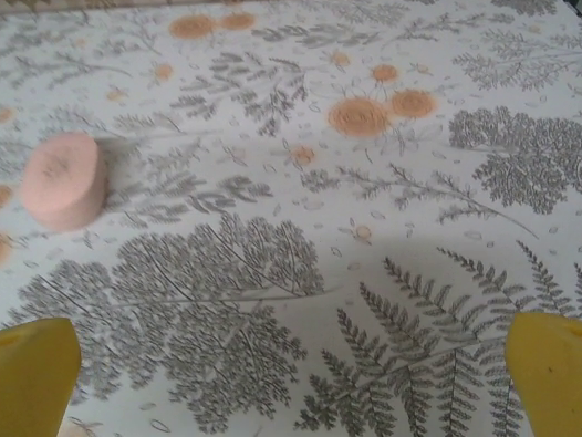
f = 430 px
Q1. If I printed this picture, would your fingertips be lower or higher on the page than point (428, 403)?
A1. The fingertips are higher in the picture.

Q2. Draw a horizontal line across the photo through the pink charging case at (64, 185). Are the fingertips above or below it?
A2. In the photo, the fingertips are below the pink charging case at (64, 185).

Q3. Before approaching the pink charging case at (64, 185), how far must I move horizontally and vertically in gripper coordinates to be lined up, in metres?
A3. Shift 0.119 metres to the left and 0.032 metres down.

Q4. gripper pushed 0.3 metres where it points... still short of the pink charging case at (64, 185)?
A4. no

